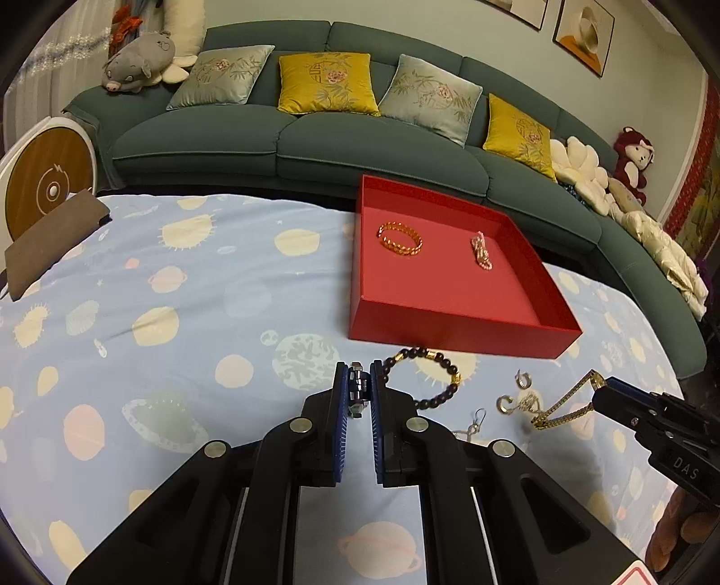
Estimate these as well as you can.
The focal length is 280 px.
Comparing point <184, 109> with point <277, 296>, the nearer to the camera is point <277, 296>.
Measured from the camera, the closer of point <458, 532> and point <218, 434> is point <458, 532>.
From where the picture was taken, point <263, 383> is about 186 mm away.
